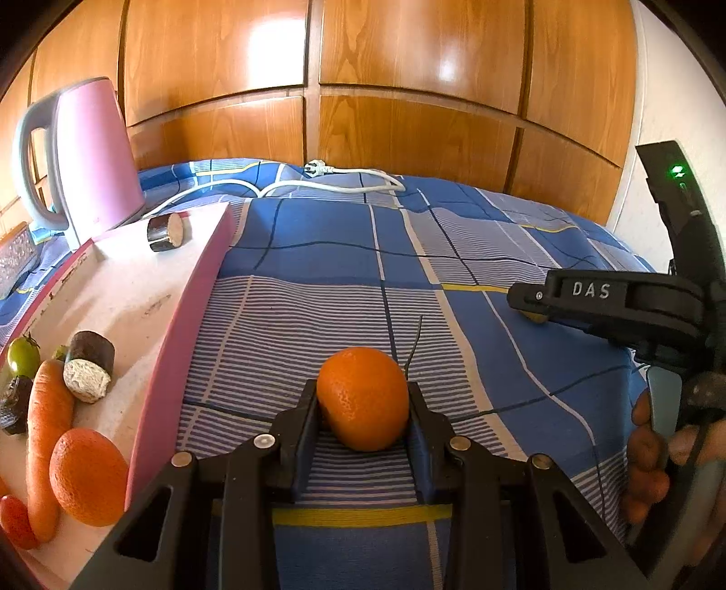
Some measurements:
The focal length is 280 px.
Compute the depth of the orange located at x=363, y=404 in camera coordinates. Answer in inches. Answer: The camera is 4 inches from the orange located at x=363, y=404.
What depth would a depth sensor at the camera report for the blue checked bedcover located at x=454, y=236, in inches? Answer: It's roughly 10 inches from the lens.
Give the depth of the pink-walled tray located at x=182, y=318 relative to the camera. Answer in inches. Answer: 5 inches, roughly.
